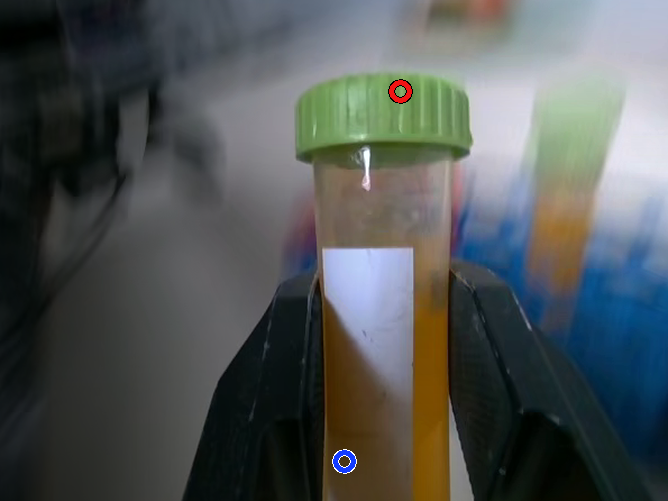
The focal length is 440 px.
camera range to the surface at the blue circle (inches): 3.2
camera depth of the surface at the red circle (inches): 2.9
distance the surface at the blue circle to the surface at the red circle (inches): 2.6
